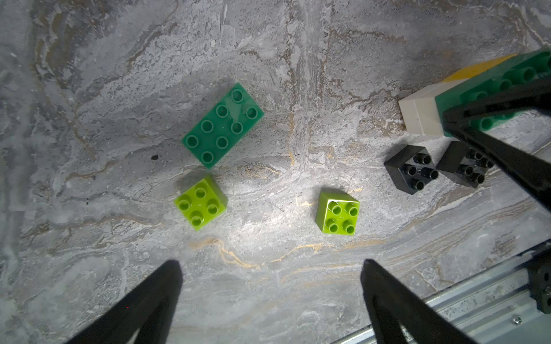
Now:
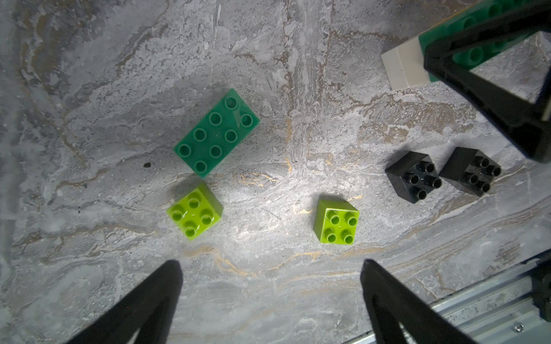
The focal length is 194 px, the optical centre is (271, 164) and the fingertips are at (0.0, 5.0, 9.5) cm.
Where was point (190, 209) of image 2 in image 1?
[197, 199]
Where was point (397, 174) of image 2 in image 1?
[396, 166]
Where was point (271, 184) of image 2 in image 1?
[274, 177]
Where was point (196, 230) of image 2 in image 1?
[201, 221]
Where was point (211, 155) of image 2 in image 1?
[218, 146]
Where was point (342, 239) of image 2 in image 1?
[343, 229]
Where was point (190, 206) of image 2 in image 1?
[197, 196]
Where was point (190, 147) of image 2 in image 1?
[198, 138]
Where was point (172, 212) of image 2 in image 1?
[179, 202]
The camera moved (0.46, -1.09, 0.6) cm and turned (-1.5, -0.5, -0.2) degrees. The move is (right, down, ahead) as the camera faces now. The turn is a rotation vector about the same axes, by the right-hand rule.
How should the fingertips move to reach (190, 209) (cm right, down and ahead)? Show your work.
In image 1: (197, 199)
Lens distortion: small, but non-square pixels can throw off triangulation
Depth ~ 15.5 cm
Right of the camera ~ -6.5 cm
Down from the camera ~ 3.4 cm
From the fingertips = (right, down, depth) - fingertips = (-6.5, 3.4, 15.5) - (0.0, 5.0, 9.5) = (-6.5, -1.6, 6.0) cm
Between the fingers? no
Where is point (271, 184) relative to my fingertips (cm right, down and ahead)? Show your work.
In image 1: (274, 177)
Lens distortion: small
Without the rotation = (274, 177) rotated by (1.5, 0.5, 0.2) degrees = (276, 172)
Parallax in y = 172 - 184 = -12 px
Pixels from centre = 172 - 164 = 8 px
Depth = (focal length * move down - pixels from centre * move ahead) / parallax = (194 * (-1.09) - 8 * 0.6) / (-12) = (-211.46 - 4.8) / (-12) = -216.26 / (-12) = 18.0 cm
Right of the camera = (x - centre x) * depth / focal length = (271 - 271) * 18.0 / 194 = 0.0 cm
Down from the camera = (y - centre y) * depth / focal length = (184 - 164) * 18.0 / 194 = 1.9 cm
From the fingertips = (right, down, depth) - fingertips = (0.0, 1.9, 18.0) - (0.0, 5.0, 9.5) = (0.0, -3.1, 8.5) cm
Between the fingers? no
